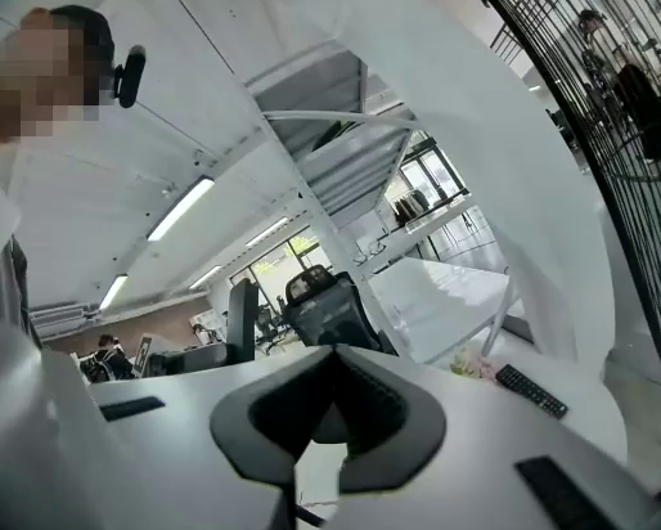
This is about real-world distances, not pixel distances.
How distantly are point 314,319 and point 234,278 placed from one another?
173.07 inches

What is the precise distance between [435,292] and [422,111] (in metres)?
0.965

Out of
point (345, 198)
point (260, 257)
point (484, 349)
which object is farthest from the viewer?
point (260, 257)

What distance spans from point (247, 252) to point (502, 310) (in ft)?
16.803

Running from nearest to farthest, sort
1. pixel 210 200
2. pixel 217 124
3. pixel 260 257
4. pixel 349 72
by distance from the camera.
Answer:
pixel 349 72 < pixel 217 124 < pixel 210 200 < pixel 260 257

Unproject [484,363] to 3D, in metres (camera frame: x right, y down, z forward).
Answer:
(0.339, 0.226, 0.338)

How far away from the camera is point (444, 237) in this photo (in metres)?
3.424

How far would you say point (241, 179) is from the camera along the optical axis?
106.79 inches

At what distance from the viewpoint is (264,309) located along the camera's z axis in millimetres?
4645

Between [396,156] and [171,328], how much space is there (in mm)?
5880

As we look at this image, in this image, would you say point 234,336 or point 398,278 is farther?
point 398,278

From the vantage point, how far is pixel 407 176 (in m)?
4.524

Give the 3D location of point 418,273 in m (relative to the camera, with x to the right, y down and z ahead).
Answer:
(0.765, 0.079, 1.588)

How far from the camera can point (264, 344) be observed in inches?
177.39

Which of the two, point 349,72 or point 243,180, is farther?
point 243,180

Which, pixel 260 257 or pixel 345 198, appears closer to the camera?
pixel 345 198

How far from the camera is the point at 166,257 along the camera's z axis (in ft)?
10.755

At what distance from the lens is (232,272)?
483.1cm

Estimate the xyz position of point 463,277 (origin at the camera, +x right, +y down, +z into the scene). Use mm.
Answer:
(789, 82, 1009)

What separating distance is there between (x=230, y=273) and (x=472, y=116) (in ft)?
17.824

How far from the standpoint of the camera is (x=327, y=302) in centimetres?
123.7

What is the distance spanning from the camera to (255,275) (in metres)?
4.942

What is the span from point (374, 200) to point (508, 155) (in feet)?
5.623
